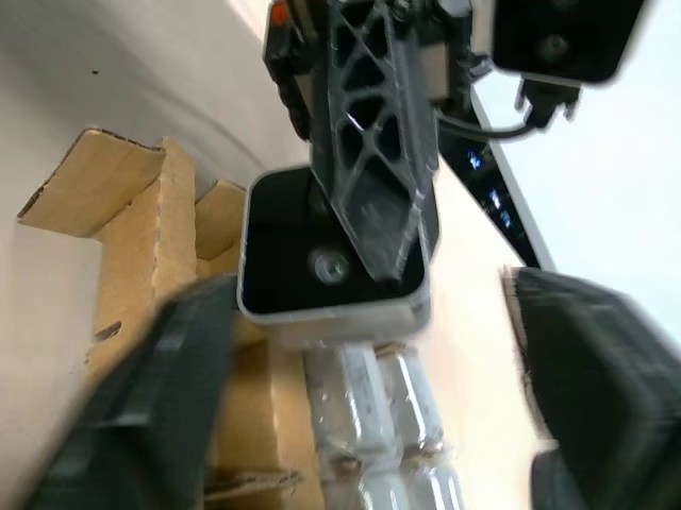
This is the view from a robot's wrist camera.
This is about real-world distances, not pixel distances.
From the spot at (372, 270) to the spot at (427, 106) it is 4.3 cm.
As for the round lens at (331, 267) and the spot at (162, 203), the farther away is the spot at (162, 203).
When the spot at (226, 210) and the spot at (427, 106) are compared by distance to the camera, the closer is the spot at (427, 106).
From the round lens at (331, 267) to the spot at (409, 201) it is 2.2 cm.
